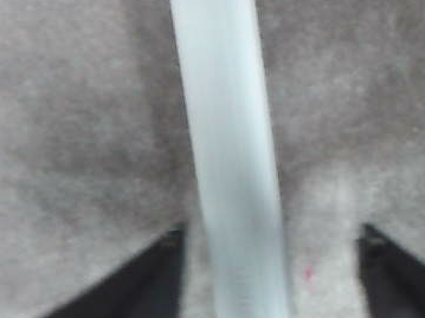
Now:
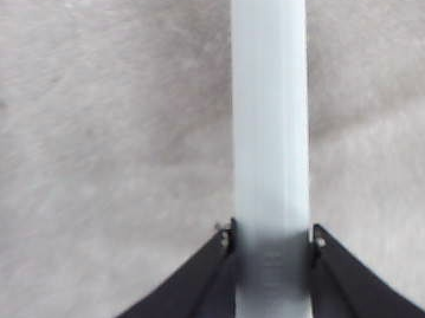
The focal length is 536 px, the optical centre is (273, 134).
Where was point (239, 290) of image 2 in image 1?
moved
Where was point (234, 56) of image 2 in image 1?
moved
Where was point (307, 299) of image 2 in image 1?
moved
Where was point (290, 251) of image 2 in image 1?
moved
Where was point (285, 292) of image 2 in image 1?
moved
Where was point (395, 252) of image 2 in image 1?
out of view
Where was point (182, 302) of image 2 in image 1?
on the gripper
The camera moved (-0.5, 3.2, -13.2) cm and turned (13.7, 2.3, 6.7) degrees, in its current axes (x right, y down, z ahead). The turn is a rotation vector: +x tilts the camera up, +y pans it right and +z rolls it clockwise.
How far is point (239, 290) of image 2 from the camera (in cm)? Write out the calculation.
Match in image 1: it moved, so can't triangulate
Depth ≈ 12.2 cm
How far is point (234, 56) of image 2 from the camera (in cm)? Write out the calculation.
Match in image 1: it moved, so can't triangulate
Depth ≈ 12.2 cm
